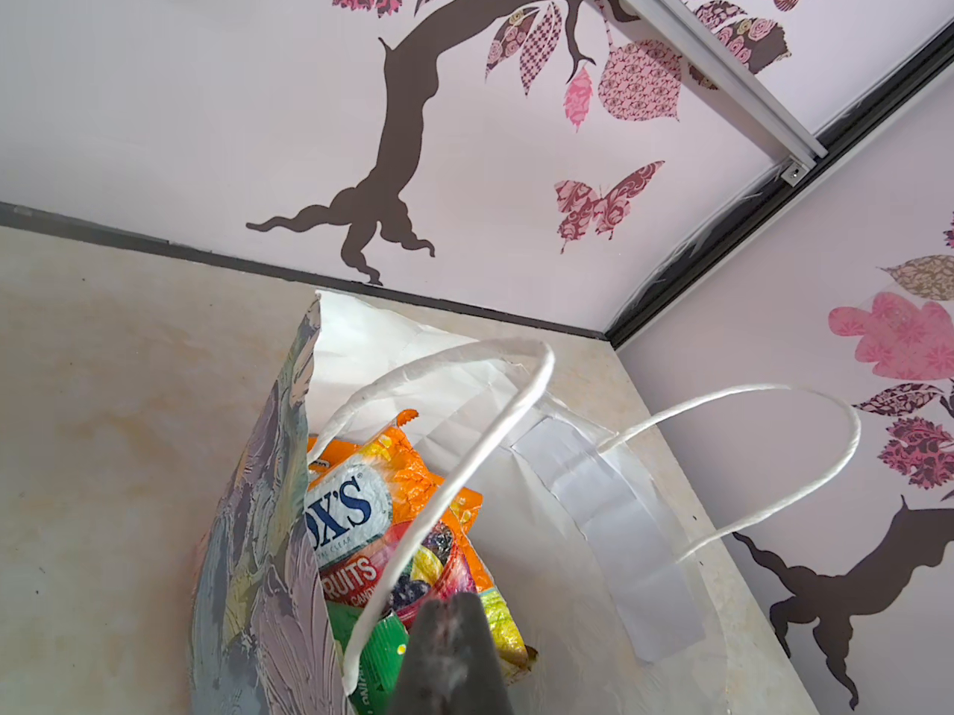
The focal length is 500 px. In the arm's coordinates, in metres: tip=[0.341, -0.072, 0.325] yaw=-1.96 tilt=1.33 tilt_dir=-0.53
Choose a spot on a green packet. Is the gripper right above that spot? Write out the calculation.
Green packet: at (379, 669)
Where the gripper would land: (325, 713)
Error right in the picture ≈ 0.036 m
Error up in the picture ≈ 0.026 m
Picture right, in the arm's axes = (cos(yaw), sin(yaw)) = (cos(-1.96), sin(-1.96)) = (-0.379, -0.925)
Picture up, in the arm's axes = (-sin(yaw), cos(yaw)) = (0.925, -0.379)
Move = error right × picture right + error up × picture up = 0.036 × (-0.379, -0.925) + 0.026 × (0.925, -0.379) = (0.010, -0.043) m
New position = tip + move = (0.341, -0.072) + (0.010, -0.043) = (0.351, -0.115) m
Distance to move = √(0.010² + (-0.043)²) = 0.044 m
Lined up (within 0.02 m)? 0.044 ≥ 0.02, so no
